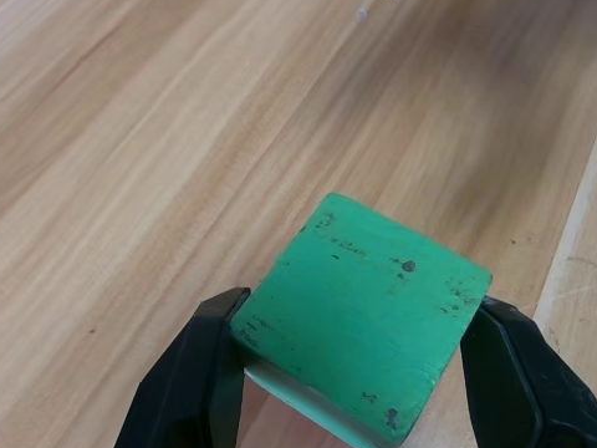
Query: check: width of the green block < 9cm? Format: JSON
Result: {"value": true}
